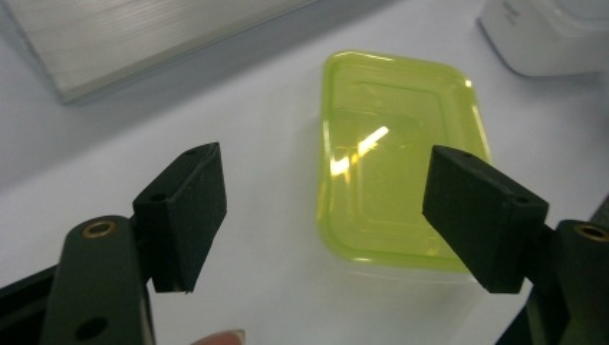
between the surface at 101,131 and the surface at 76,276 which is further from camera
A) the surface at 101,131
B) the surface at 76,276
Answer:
A
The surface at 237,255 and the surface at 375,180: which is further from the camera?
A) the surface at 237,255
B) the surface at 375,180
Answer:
B
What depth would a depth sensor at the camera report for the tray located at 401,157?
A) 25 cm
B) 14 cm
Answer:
A
